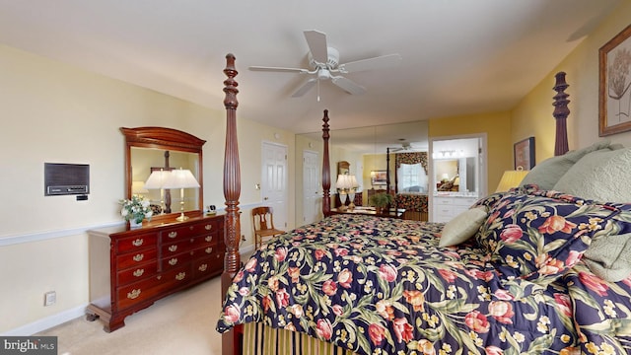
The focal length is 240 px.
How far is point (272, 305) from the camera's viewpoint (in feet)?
4.50

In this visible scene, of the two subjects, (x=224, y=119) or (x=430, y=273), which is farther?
(x=224, y=119)

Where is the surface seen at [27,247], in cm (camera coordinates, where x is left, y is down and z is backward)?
(247, 59, -204)

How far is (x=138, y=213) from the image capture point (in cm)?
249

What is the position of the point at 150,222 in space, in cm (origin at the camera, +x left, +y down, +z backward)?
(187, 51, -271)

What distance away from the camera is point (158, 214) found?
288cm

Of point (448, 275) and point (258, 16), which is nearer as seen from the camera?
point (448, 275)

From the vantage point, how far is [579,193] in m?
1.14

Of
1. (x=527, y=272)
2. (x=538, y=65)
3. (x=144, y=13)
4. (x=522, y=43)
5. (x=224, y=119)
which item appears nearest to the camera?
(x=527, y=272)

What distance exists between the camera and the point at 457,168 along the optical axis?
4363 millimetres

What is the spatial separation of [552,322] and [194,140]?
3679mm

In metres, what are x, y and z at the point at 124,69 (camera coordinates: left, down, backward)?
(1.86, -1.05, -2.33)

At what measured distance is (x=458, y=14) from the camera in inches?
61.9

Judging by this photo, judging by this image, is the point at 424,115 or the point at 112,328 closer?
the point at 112,328

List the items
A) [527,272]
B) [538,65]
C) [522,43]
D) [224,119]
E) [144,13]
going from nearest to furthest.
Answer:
[527,272]
[144,13]
[522,43]
[538,65]
[224,119]

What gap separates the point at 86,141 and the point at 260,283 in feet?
7.90

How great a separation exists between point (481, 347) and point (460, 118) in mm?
4045

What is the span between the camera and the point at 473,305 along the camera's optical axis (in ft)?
3.24

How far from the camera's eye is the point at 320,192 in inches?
232

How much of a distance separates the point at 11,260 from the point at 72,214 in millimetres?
496

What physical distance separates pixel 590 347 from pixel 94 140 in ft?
12.2

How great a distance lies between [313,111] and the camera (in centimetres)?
384

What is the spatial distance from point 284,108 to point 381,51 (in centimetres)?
192
